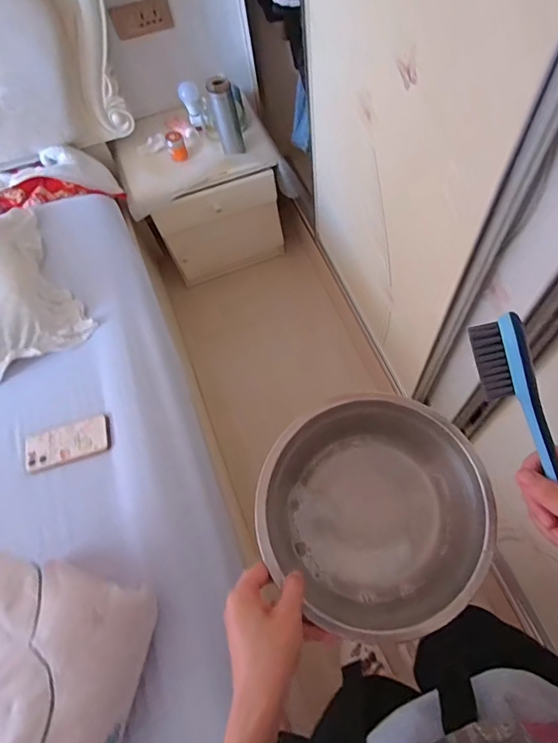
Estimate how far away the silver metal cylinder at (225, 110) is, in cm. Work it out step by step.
Edges: (217, 75), (232, 155)
Physical size across the line of sight ≈ 22.7 cm
Size in pixels = sqrt((232 - 217)^2 + (155 - 75)^2) = 81 px
Focal length ≈ 450 px
Distance from the camera = focal length * physical size / size in pixels = 450 * 22.7 / 81 = 126.1 cm
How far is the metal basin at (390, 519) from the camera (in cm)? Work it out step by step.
Edges: (376, 394), (376, 643)
Physical size across the line of sight ≈ 25.7 cm
Size in pixels = 643 - 394 = 249 px
Distance from the camera = focal length * physical size / size in pixels = 450 * 25.7 / 249 = 46.4 cm
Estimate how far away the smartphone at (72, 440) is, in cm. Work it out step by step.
Edges: (24, 457), (109, 430)
Physical size across the line of sight ≈ 17.6 cm
Size in pixels = sqrt((109 - 24)^2 + (457 - 430)^2) = 89 px
Distance from the camera = focal length * physical size / size in pixels = 450 * 17.6 / 89 = 89.0 cm
